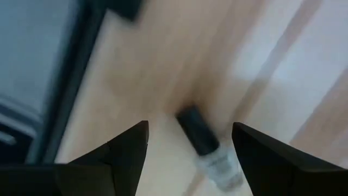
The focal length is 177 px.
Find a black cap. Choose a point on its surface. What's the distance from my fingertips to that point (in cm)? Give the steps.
Where the fingertips would meet: pixel (190, 129), depth ≈ 10.9 cm
Black cap: pixel (207, 147), depth ≈ 12.9 cm
Forward = object depth - fingertip depth = 12.9 - 10.9 = 2.0 cm
Right of the fingertips ≈ 1.4 cm
Down from the fingertips ≈ 1.7 cm
Distance = sqrt(forward^2 + right^2 + down^2) = sqrt(2.0^2 + 1.4^2 + 1.7^2) = 3.0 cm
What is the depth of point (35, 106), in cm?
15.2
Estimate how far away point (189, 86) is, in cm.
12.9
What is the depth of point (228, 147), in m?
0.14
